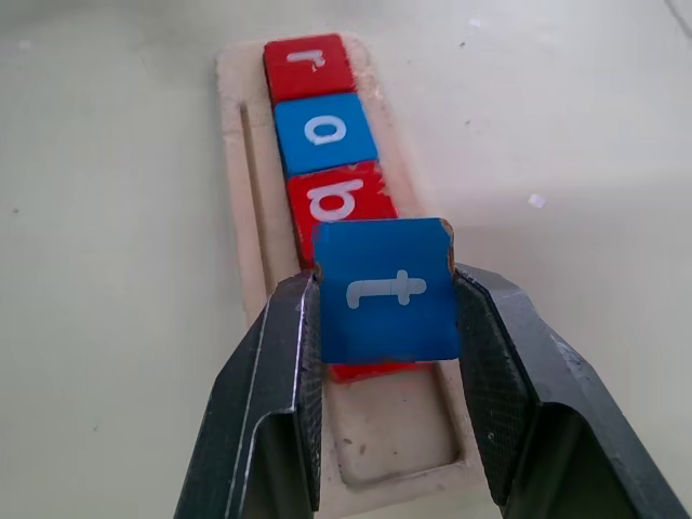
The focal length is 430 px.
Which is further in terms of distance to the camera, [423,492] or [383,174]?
[383,174]

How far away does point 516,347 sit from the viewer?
6.5cm

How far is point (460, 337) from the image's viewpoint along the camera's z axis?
89 millimetres

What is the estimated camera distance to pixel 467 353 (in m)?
0.084

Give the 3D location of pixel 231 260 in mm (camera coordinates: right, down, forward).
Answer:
(-36, 0, 139)

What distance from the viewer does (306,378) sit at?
67 mm

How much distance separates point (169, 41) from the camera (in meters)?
0.179

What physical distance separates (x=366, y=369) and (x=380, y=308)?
29 mm

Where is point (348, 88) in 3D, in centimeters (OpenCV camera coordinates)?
(0.3, -6.3, 15.8)

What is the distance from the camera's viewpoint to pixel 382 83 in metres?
0.175

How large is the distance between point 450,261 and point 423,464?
56 millimetres

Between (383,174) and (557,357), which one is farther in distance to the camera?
(383,174)

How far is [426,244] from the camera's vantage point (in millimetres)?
97

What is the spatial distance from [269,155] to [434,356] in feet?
0.311

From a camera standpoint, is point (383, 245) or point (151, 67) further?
point (151, 67)

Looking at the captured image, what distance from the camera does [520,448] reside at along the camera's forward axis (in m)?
0.061

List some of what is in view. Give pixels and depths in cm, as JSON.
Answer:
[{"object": "wooden tray", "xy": [240, 195], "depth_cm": 14.3}]

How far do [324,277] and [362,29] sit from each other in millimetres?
141
